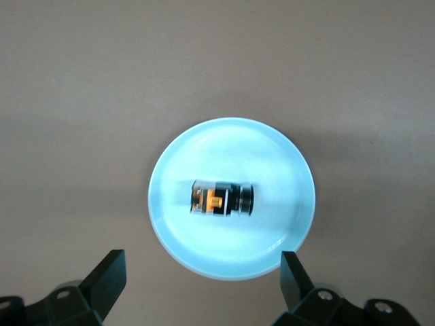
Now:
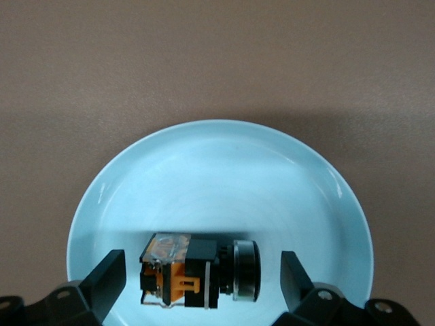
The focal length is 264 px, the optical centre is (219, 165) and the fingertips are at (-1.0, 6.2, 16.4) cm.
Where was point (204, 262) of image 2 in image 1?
[225, 190]
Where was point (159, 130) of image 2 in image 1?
[201, 122]
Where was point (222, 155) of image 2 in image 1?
[237, 138]
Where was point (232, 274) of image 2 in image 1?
[238, 199]
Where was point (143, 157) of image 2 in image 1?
[193, 136]
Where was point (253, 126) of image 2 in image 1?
[255, 123]
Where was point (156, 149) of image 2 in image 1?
[200, 132]
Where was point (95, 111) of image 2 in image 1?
[166, 110]
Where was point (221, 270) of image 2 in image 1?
[233, 197]
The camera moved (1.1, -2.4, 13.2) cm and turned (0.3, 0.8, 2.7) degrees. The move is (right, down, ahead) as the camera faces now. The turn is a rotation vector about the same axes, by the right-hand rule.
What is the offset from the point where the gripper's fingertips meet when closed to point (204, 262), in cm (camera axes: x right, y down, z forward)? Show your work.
In image 1: (225, 190)
Lens distortion: small
Corrected for the turn = (225, 190) rotated by (-0.3, -0.8, -2.7) degrees = (223, 191)
Shift in y = 191 − 262 = -71 px
Pixels from centre = 191 − 165 = 26 px
Depth = (focal length × move down − pixels from centre × move ahead) ÷ shift = (264 × (-2.4) − 26 × 13.2) ÷ (-71) = (-633.6 − 343.2) ÷ (-71) = -976.8 ÷ (-71) = 13.8 cm
Right of the camera = (x − centre x) × depth ÷ focal length = (204 − 219) × 13.8 ÷ 264 = -0.8 cm
Down from the camera = (y − centre y) × depth ÷ focal length = (262 − 165) × 13.8 ÷ 264 = 5.1 cm
Offset = (right, down, depth) − fingertips = (-0.8, 5.1, 13.8) − (-1.0, 6.2, 16.4) = (0.2, -1.1, -2.6) cm
Between the fingers? maybe
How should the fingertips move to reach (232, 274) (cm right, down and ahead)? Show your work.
In image 1: (238, 199)
Lens distortion: small
Corrected for the turn = (238, 199) rotated by (-0.3, -0.8, -2.7) degrees = (236, 200)
Shift in y = 200 − 274 = -74 px
Pixels from centre = 200 − 165 = 35 px
Depth = (focal length × move down − pixels from centre × move ahead) ÷ shift = (264 × (-2.4) − 35 × 13.2) ÷ (-74) = (-633.6 − 462) ÷ (-74) = -1095.6 ÷ (-74) = 14.8 cm
Right of the camera = (x − centre x) × depth ÷ focal length = (232 − 219) × 14.8 ÷ 264 = 0.7 cm
Down from the camera = (y − centre y) × depth ÷ focal length = (274 − 165) × 14.8 ÷ 264 = 6.1 cm
Offset = (right, down, depth) − fingertips = (0.7, 6.1, 14.8) − (-1.0, 6.2, 16.4) = (1.7, -0.1, -1.6) cm
Between the fingers? yes
